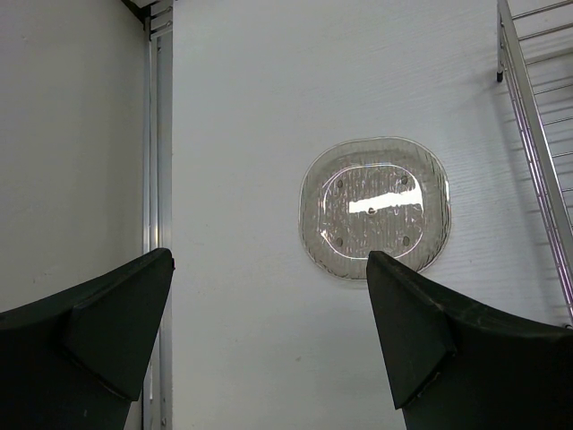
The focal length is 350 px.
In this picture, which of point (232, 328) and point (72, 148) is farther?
point (72, 148)

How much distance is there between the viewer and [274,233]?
1.288ft

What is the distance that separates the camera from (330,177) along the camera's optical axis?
1.247 ft

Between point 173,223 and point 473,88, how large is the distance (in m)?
0.37

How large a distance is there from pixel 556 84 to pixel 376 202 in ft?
0.64

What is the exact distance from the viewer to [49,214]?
1.263 ft

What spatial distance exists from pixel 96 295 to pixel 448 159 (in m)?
0.34

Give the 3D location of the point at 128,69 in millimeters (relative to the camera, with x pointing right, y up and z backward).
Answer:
(-238, 235, -549)

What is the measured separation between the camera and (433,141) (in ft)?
1.15

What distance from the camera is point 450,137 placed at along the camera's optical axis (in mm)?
346

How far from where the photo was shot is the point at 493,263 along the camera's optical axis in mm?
309

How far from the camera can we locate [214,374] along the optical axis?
38.4 cm

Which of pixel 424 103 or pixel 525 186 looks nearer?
pixel 525 186

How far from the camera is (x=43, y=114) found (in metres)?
0.40

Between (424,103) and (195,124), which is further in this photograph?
(195,124)

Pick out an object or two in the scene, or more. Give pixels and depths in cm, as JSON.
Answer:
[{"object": "aluminium rail", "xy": [157, 134], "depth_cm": 52.8}]

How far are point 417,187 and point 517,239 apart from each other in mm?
96

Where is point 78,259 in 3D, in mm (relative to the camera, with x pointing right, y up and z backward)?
(-237, -48, -411)
